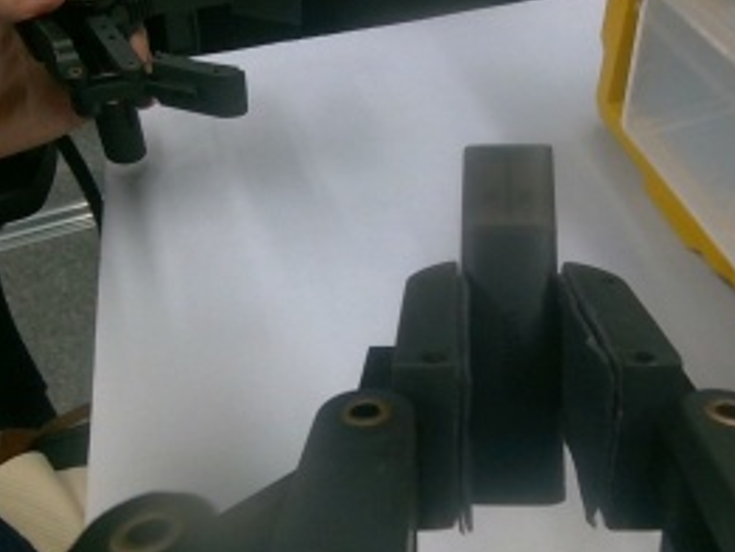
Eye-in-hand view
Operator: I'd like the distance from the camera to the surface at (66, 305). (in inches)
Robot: 48.3 inches
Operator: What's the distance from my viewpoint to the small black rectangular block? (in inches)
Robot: 4.2 inches
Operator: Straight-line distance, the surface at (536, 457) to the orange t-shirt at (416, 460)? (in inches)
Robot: I can't spot any orange t-shirt.
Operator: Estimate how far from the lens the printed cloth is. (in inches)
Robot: I can't answer that: there isn't a printed cloth in the photo.
